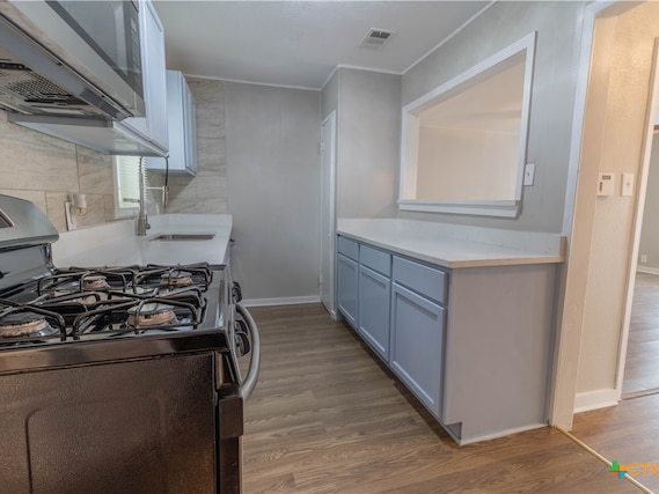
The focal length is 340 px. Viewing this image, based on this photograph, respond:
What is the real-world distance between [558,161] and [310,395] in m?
1.82

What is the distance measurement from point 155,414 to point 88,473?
5.3 inches

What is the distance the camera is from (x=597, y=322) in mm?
1786

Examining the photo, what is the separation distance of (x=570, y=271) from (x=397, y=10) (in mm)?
1804

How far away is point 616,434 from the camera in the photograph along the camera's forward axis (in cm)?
168

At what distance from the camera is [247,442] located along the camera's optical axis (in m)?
1.65

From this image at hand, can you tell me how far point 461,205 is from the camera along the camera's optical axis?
226cm

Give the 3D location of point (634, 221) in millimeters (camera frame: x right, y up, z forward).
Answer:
(1588, 133, 1733)

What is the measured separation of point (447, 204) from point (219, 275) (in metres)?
1.80

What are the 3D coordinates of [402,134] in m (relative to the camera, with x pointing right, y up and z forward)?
(0.67, 1.02, 3.07)

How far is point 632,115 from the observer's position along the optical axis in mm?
1648

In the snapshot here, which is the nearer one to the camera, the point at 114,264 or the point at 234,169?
the point at 114,264

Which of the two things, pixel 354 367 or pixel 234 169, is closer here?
pixel 354 367

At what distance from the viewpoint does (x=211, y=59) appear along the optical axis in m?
2.90

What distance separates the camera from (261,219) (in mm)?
3630

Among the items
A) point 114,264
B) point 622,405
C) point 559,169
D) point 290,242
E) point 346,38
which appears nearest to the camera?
point 114,264

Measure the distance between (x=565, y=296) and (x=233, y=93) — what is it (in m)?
3.29

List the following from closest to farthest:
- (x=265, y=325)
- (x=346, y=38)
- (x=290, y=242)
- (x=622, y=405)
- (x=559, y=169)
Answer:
1. (x=559, y=169)
2. (x=622, y=405)
3. (x=346, y=38)
4. (x=265, y=325)
5. (x=290, y=242)

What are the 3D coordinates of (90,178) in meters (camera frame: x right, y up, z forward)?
(-1.17, 0.33, 1.68)

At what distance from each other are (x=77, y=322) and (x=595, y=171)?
6.39ft

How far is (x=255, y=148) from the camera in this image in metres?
3.54

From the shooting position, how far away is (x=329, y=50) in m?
2.65

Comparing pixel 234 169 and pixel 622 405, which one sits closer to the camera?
pixel 622 405
